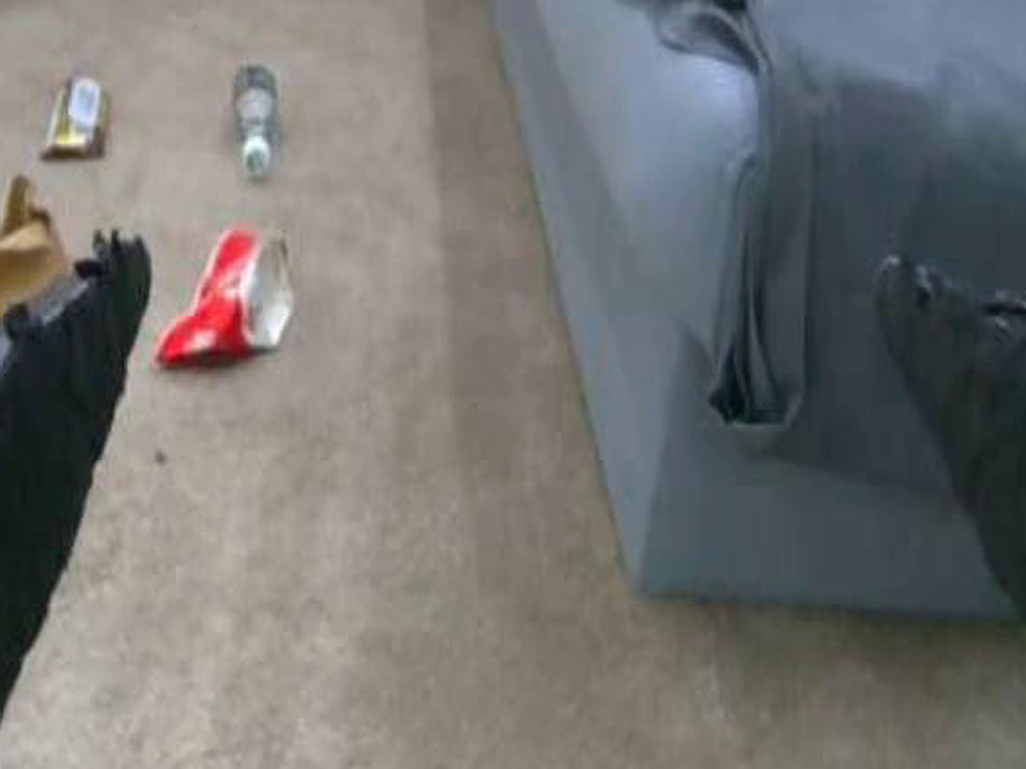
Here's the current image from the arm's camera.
Determine whether the garbage @ [239, 311] is narrower than 0.06 m.

No.

Now find how far the small bottle @ [252, 90] is from the garbage @ [239, 311]. [metres]

0.388

In this image, which is closer: the garbage @ [239, 311] or the small bottle?

garbage

